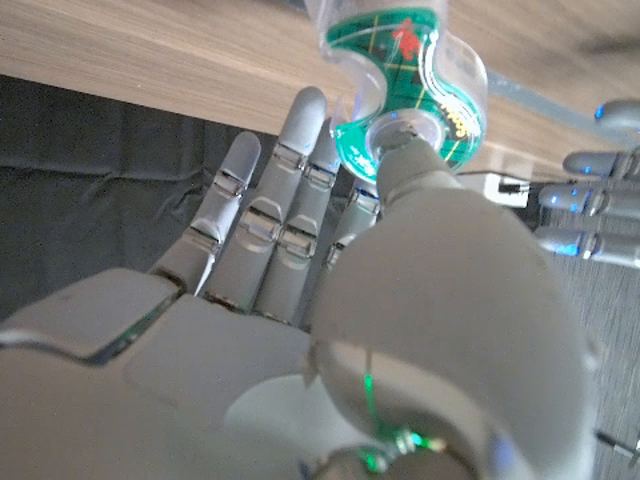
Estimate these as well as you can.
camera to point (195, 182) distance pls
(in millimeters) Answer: 415 mm
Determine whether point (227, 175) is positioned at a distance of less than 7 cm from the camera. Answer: No
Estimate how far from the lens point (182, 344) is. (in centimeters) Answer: 5.9 cm
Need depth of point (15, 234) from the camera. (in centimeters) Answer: 31.6 cm
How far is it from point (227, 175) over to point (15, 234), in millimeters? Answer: 370 mm
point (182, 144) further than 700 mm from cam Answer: No
